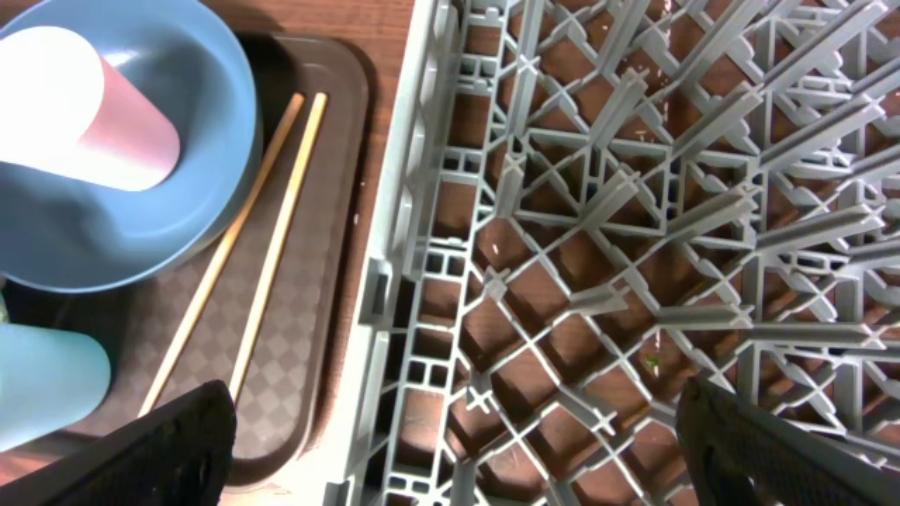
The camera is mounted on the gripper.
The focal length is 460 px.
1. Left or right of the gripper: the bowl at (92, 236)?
To center on the bowl at (92, 236), the arm must translate left.
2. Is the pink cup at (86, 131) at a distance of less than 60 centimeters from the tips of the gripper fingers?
yep
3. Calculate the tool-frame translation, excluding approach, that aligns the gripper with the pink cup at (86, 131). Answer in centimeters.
The sideways and vertical offset from the gripper's axis to the pink cup at (86, 131) is 18.6 centimeters to the left and 3.0 centimeters up.
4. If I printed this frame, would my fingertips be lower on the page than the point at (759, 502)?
Nope.
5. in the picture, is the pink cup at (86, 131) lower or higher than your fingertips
The pink cup at (86, 131) is higher in the picture.
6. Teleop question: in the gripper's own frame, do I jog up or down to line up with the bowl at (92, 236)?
In the tool frame, the vertical direction toward the bowl at (92, 236) is down.
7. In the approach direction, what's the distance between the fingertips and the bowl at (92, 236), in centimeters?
Ignoring sideways offset, the bowl at (92, 236) is ahead of the fingertips along the gripper's axis by 21.2 centimeters.
